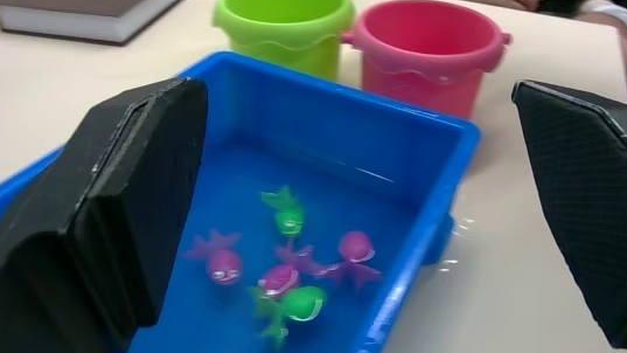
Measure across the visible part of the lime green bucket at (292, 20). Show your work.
True span ≈ 9.9 cm
Edges: (219, 0), (339, 34)
Span in pixels = √((339 - 219)² + (34 - 0)²) = 125 px
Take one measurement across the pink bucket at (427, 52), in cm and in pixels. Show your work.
True span ≈ 10.4 cm
Edges: (352, 31), (491, 70)
Span in pixels = √((491 - 352)² + (70 - 31)²) = 144 px
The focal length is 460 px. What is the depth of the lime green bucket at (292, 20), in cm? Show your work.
Distance from the camera = focal length · true span / span in pixels = 460 · 9.9 / 125 = 36.4 cm
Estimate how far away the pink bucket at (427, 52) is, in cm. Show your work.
Distance from the camera = focal length · true span / span in pixels = 460 · 10.4 / 144 = 33.2 cm
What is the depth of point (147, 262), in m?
0.066
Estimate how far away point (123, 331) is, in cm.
6.6
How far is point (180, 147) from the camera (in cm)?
7.9
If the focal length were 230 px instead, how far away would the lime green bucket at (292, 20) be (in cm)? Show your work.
Distance from the camera = focal length · true span / span in pixels = 230 · 9.9 / 125 = 18.2 cm
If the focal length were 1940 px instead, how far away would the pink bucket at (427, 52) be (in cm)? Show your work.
Distance from the camera = focal length · true span / span in pixels = 1940 · 10.4 / 144 = 140.1 cm
